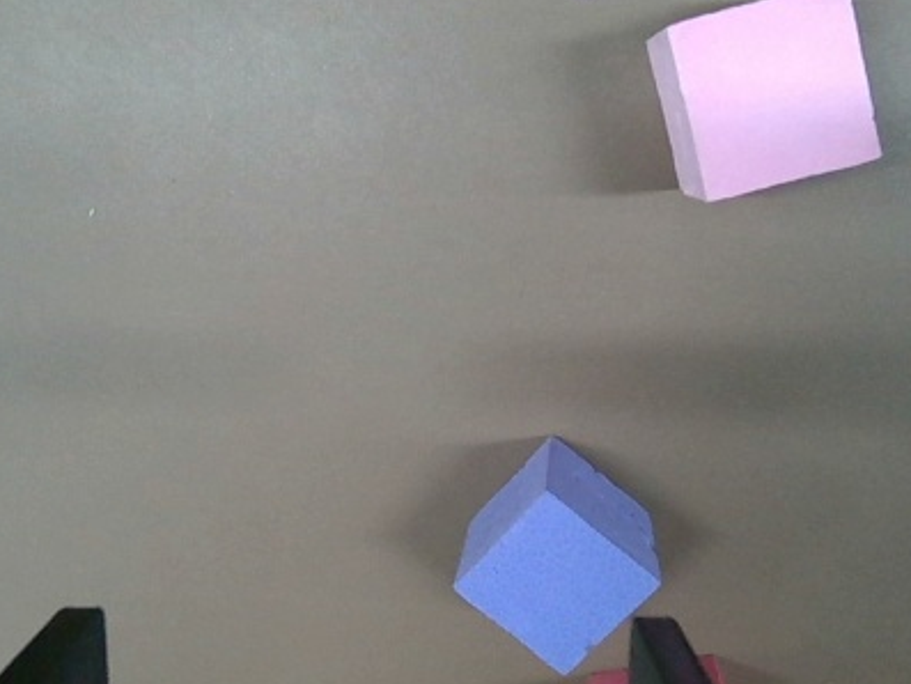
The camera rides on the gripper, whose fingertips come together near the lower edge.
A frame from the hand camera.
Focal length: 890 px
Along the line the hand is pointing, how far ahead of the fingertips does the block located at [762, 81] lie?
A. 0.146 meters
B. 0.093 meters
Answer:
A.
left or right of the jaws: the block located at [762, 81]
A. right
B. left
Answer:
A.
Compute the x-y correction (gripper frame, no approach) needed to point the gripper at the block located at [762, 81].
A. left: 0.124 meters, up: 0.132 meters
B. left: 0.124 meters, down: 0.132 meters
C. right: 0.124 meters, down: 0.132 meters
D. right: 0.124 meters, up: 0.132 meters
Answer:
D.
